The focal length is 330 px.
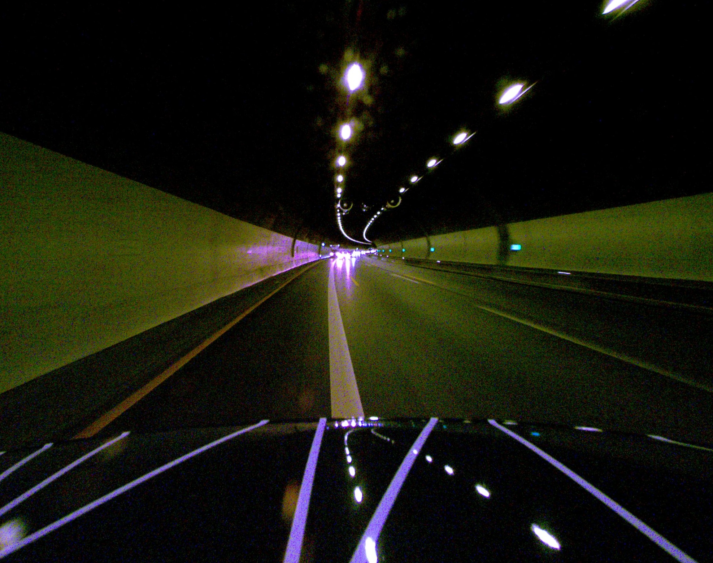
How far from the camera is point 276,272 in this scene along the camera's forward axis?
22783mm

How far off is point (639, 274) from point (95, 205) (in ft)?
61.0

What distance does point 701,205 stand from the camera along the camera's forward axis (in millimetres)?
12201

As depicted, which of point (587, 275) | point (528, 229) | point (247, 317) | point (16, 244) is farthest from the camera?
point (528, 229)

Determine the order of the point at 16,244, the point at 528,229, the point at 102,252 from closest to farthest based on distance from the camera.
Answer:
1. the point at 16,244
2. the point at 102,252
3. the point at 528,229

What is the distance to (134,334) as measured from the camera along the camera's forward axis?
607 cm

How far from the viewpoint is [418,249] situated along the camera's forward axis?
5147cm

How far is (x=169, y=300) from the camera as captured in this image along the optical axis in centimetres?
767

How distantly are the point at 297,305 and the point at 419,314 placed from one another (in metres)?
3.72

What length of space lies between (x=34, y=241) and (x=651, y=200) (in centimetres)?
1857

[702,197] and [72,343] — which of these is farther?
[702,197]

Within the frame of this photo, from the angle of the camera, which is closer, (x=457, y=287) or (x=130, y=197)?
(x=130, y=197)

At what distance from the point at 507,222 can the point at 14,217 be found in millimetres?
25273

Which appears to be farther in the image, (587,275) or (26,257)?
(587,275)

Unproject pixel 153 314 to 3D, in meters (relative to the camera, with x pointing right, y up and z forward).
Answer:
(-4.46, -0.72, 6.84)

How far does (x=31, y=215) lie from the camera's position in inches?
153

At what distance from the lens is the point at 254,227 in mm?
15830

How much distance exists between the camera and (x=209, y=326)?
7144 mm

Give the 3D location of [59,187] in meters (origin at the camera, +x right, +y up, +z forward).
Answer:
(-4.24, 1.32, 4.17)

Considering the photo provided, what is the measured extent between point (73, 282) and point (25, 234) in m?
1.09

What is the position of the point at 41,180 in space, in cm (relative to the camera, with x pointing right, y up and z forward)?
(-420, 133, 386)

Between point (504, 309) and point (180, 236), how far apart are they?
9.15m

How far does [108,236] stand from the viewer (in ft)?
17.8
